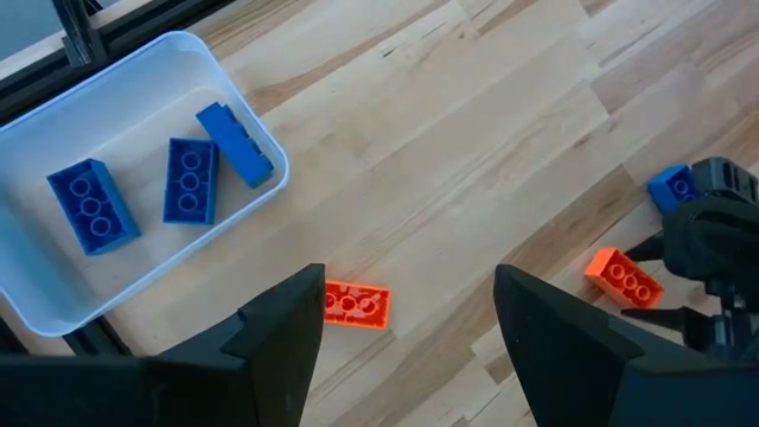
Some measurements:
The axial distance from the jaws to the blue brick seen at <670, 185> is 10.0 inches.
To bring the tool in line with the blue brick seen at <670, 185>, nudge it right.
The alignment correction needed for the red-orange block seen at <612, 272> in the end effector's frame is 7.8 inches to the right and 4.3 inches down.
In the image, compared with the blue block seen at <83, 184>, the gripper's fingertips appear lower.
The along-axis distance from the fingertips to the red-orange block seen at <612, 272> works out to 8.3 inches.
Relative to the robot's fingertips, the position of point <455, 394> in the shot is lower.
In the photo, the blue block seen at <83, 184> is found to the left of the gripper.
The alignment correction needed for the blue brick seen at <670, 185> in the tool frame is 10.3 inches to the right and 1.6 inches down.
